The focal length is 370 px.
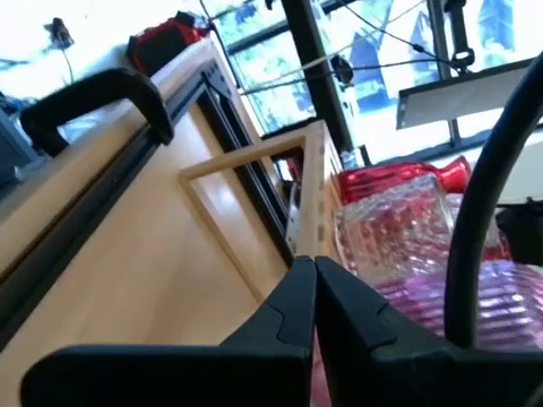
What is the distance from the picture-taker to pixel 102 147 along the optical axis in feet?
0.997

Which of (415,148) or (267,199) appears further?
(415,148)

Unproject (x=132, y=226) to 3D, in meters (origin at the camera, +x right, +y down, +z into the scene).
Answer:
(-0.119, 0.020, 0.315)

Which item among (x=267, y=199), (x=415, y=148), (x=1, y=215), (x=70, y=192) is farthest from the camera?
(x=415, y=148)

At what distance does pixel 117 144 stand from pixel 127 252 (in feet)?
0.314

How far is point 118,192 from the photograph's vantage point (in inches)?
11.52

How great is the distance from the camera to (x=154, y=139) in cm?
35.6

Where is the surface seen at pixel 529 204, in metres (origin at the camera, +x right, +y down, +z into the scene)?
(0.362, 0.001, 0.502)

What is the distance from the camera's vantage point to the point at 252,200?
1.921 feet

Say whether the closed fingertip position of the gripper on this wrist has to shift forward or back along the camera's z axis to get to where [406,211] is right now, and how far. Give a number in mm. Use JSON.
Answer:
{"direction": "forward", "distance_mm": 135}

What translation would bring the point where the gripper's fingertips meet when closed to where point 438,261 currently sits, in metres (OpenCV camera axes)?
(0.093, 0.017, 0.119)

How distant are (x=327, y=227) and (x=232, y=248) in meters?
0.239

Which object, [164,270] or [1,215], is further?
[164,270]

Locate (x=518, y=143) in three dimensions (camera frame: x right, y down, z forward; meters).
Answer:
(0.049, -0.012, 0.071)

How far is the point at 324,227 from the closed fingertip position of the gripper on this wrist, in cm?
12.9

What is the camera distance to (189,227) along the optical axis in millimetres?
400

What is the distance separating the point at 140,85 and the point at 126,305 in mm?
188

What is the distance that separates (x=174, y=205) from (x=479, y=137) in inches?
148.16

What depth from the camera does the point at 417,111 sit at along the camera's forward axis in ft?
3.032

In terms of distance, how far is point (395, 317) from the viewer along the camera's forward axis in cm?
6.7

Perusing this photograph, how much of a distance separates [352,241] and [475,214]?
17.8 cm

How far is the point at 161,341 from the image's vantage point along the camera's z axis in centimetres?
31.1

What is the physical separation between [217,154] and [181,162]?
10.1cm

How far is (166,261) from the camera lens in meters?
0.346

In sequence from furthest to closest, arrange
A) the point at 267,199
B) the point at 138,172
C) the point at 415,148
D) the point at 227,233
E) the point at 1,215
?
1. the point at 415,148
2. the point at 267,199
3. the point at 227,233
4. the point at 138,172
5. the point at 1,215

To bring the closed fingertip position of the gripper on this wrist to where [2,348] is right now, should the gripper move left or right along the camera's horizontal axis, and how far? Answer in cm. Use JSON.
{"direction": "left", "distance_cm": 15.0}

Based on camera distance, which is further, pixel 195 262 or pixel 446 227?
pixel 195 262
